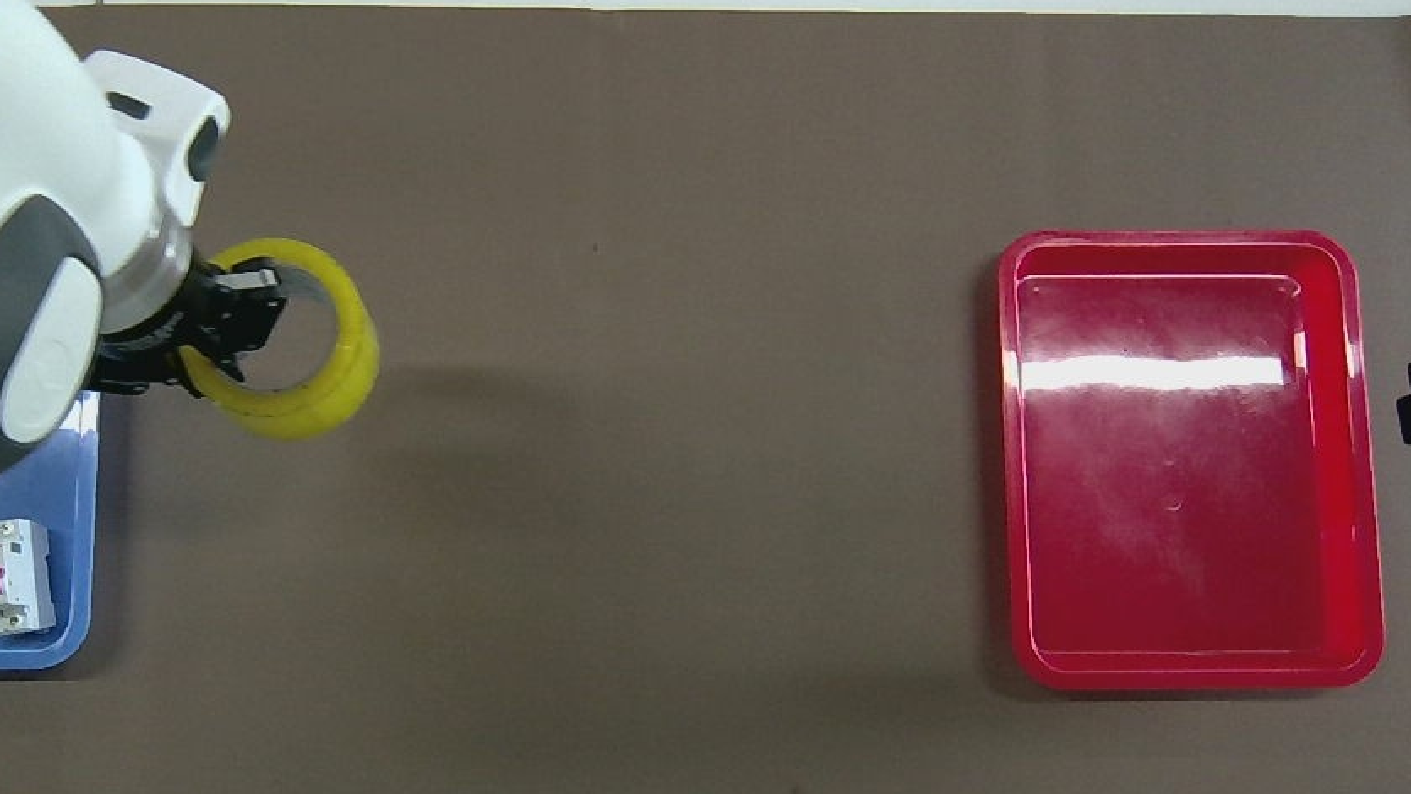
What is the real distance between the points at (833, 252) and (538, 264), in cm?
22.5
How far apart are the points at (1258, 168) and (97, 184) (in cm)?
85.0
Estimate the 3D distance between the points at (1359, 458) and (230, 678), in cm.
83.1
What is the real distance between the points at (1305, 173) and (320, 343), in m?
0.761
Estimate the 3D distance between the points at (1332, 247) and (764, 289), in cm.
41.6
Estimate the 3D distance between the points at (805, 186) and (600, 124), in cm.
16.4
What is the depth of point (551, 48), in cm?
89.5
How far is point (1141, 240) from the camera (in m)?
0.852
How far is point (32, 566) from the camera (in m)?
0.804
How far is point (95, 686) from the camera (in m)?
0.840
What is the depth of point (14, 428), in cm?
38.7
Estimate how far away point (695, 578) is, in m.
0.849
